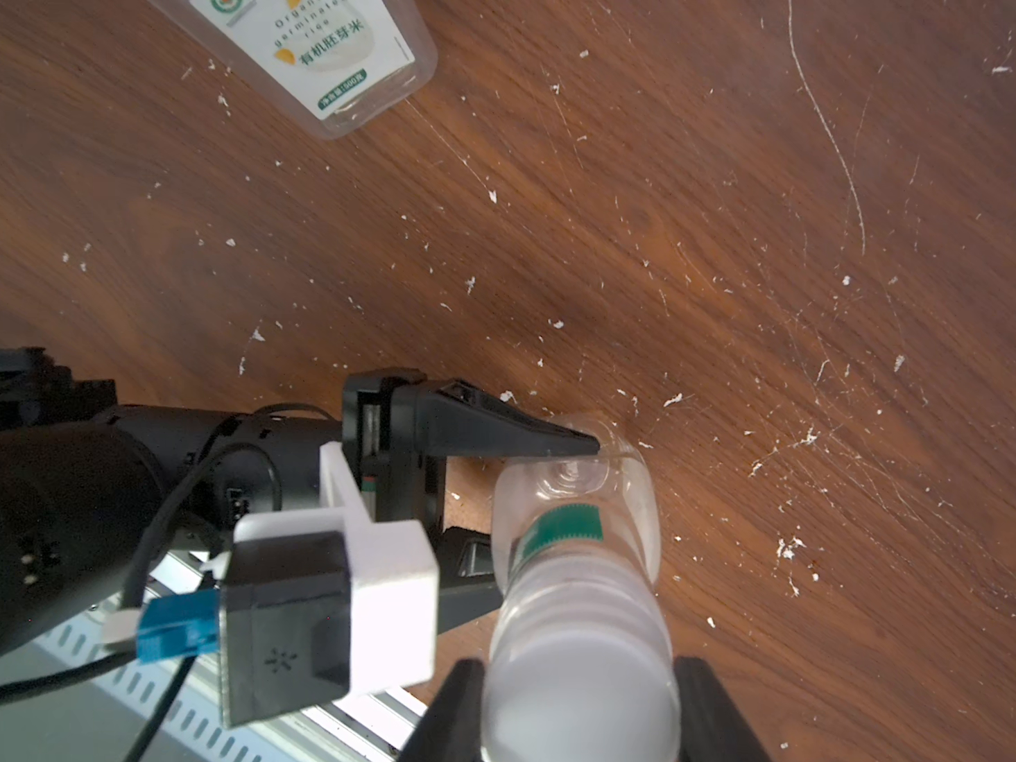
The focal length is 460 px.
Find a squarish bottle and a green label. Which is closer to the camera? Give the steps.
Squarish bottle: at (580, 700), depth ≈ 8.3 cm
Green label: at (336, 93), depth ≈ 24.0 cm
Depths: 8.3 < 24.0
Closer to the camera: squarish bottle
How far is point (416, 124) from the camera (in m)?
0.275
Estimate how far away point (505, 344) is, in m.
0.290
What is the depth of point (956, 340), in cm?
29.3
